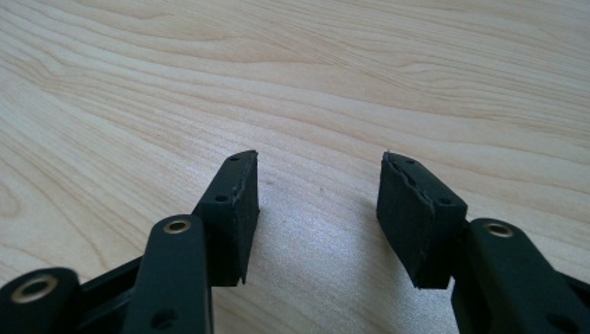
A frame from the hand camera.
distance from camera to pixel 494,320?
A. 1.7 centimeters
B. 5.0 centimeters
C. 2.9 centimeters
B.

How far is pixel 121,259 from where the picture was taken?
A. 5.2 centimeters
B. 9.9 centimeters
C. 2.8 centimeters
B.

Camera distance of pixel 81,253?
A. 19.1 centimeters
B. 10.0 centimeters
B.

Tell me the distance between the camera and pixel 487,112.
A. 7.9 centimeters
B. 14.0 centimeters
B.

am i right that pixel 156,177 is further from camera than pixel 354,102
A. No
B. Yes
A.

